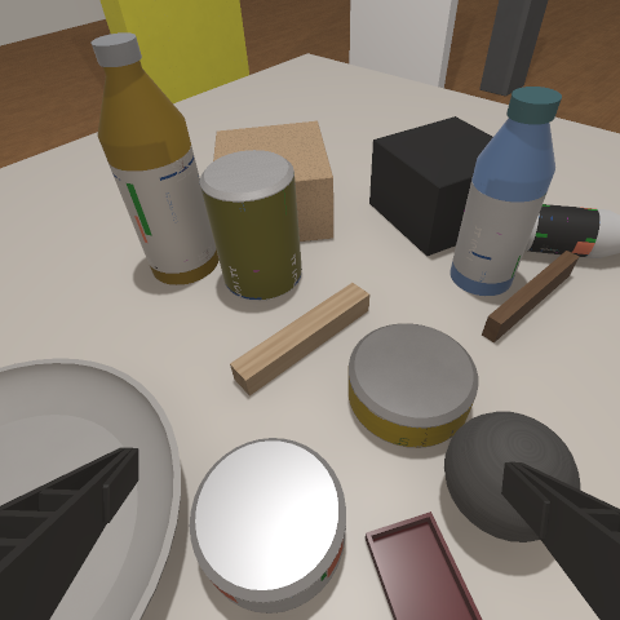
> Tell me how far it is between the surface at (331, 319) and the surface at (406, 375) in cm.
roughly 8.2 centimeters
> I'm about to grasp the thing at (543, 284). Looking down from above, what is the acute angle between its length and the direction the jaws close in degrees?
roughly 41°
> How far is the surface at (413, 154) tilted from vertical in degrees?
roughly 90°
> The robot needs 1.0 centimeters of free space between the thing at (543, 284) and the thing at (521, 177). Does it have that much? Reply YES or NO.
YES
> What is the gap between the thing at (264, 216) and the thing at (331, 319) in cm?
roughly 4.3 centimeters
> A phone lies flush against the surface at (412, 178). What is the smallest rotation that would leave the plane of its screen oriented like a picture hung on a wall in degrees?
roughly 1°
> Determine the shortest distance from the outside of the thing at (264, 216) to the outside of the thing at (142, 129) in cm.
roughly 1.4 centimeters
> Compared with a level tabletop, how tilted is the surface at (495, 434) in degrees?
roughly 25°
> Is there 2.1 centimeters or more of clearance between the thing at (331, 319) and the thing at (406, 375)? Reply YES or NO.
YES
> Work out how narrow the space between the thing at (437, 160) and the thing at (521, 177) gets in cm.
roughly 1.8 centimeters
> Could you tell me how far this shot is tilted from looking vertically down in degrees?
roughly 44°
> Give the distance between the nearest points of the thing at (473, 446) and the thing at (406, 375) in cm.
roughly 0.7 centimeters
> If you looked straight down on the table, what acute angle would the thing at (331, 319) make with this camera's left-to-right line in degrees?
roughly 41°
